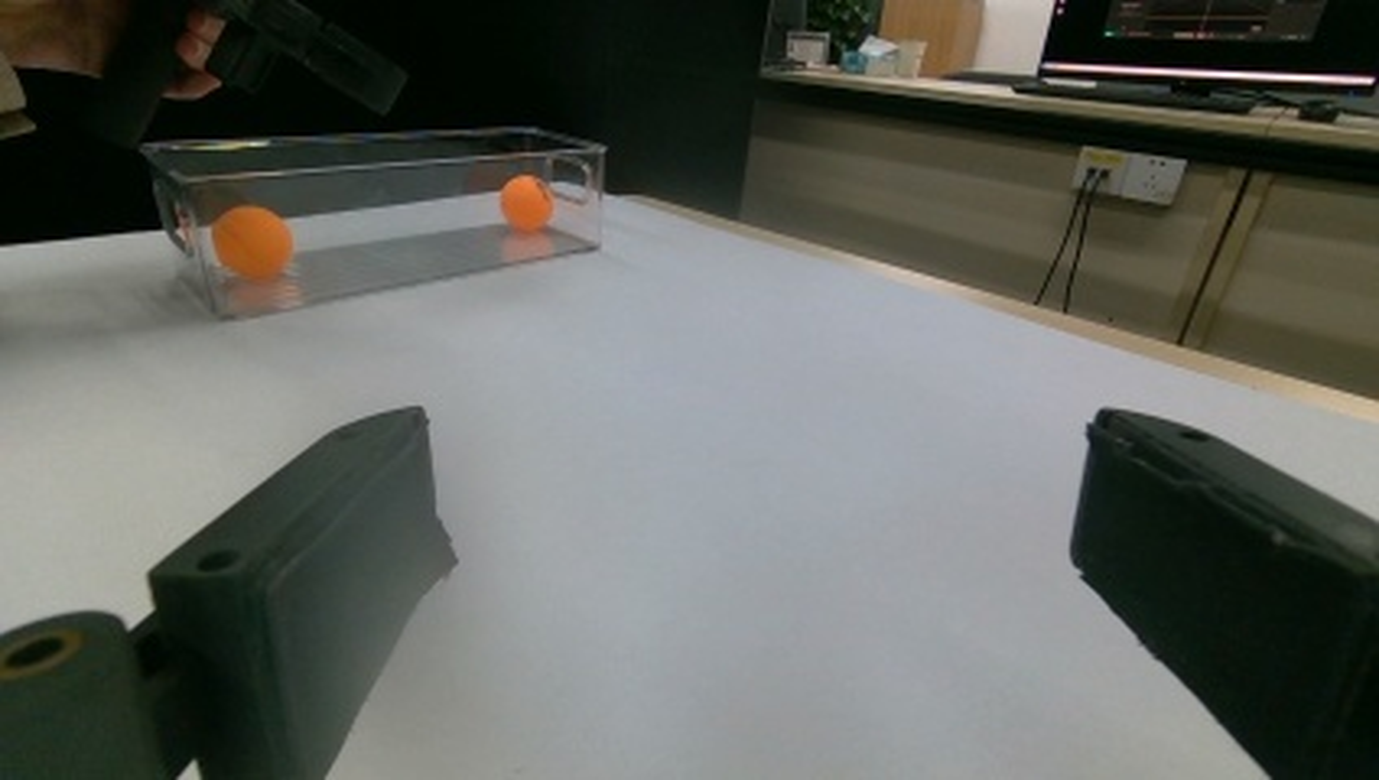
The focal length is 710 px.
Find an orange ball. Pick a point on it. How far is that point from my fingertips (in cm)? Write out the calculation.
Where the fingertips would meet: pixel (744, 430), depth ~ 11.2 cm
Orange ball: pixel (252, 235), depth ~ 35.5 cm
Ahead = object depth - fingertip depth = 35.5 - 11.2 = 24.3 cm
Right of the fingertips ~ -22.9 cm
Down from the fingertips ~ -8.4 cm
Total distance = sqrt(ahead**2 + right**2 + down**2) = sqrt(24.3**2 + (-22.9)**2 + (-8.4)**2) = 34.4 cm
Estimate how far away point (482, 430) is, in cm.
28.6
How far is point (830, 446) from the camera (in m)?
0.289
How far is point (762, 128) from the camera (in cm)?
185.8
